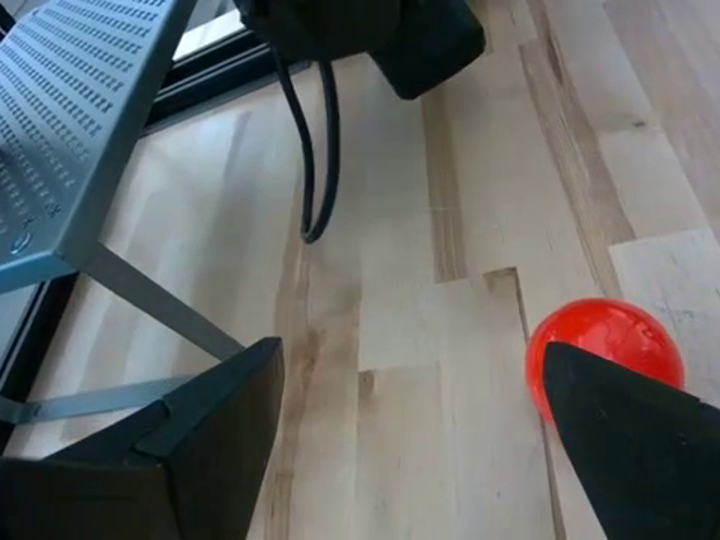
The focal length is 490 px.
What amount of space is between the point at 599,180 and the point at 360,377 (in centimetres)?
16.2

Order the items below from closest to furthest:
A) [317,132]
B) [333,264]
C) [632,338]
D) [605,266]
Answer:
[632,338], [605,266], [333,264], [317,132]

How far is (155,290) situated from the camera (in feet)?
0.70

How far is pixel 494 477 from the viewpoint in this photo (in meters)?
0.20

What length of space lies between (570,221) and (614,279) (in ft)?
0.13

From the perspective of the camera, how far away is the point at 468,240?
0.27 m

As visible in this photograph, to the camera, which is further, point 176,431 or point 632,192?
point 632,192

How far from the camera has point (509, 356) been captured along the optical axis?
0.733ft

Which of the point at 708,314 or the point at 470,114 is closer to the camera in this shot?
the point at 708,314

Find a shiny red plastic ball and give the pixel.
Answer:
(606, 348)

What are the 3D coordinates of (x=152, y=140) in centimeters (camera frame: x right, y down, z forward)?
(-21.2, -13.3, 50.1)

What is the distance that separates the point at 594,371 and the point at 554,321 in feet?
0.34

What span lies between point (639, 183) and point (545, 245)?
0.06m

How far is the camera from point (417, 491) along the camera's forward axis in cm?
20.8

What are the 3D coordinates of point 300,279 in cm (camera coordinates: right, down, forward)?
(-3.7, 0.6, 30.6)

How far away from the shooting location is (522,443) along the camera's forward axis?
0.20 m

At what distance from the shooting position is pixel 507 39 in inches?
13.68

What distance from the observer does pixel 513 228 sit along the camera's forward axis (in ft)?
0.85
